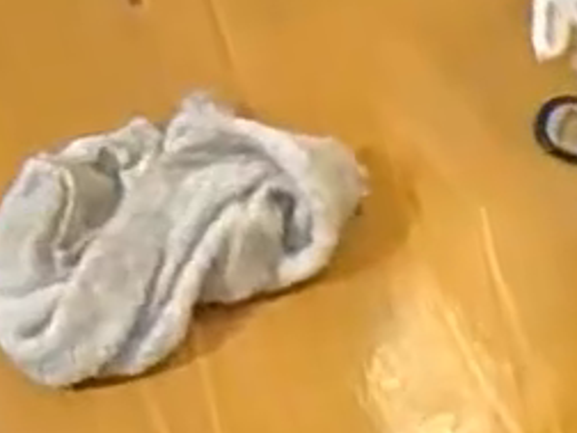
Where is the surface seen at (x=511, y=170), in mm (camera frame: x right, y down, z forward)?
(123, -25, 789)

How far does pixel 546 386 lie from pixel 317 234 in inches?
5.30

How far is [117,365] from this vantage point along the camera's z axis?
670 millimetres

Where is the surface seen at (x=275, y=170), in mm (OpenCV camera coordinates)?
(-7, -23, 703)

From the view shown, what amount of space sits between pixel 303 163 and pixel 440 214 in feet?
0.30

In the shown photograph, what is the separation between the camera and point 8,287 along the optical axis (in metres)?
0.67

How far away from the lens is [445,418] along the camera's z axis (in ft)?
2.31

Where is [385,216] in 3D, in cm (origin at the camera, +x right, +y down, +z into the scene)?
(5.1, 0.0, 74.3)

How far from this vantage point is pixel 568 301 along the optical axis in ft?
2.45

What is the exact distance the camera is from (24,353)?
64.9cm

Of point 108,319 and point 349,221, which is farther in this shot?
point 349,221

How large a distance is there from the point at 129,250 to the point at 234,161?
0.07 meters

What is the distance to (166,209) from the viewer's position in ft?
2.24

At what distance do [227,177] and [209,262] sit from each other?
0.05 meters

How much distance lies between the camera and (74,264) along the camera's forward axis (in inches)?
26.33

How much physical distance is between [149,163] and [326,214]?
93 millimetres

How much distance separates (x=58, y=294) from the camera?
661 mm

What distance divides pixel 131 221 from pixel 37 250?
0.160ft

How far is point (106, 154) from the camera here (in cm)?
71.9
